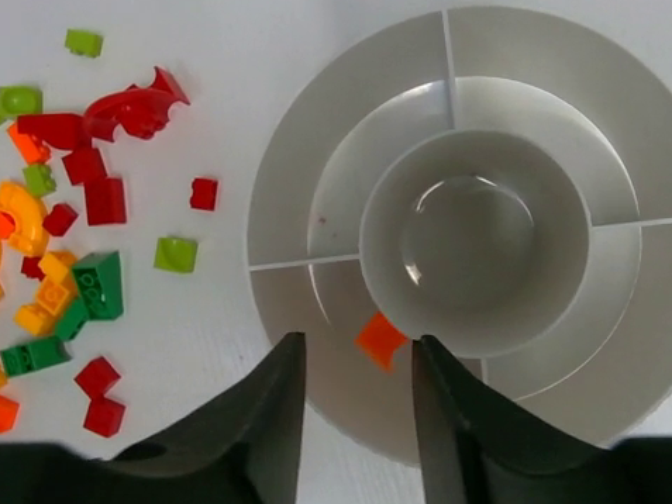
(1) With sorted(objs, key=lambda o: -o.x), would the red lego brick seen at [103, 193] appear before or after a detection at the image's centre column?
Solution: after
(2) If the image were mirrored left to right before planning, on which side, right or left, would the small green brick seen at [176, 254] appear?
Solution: right
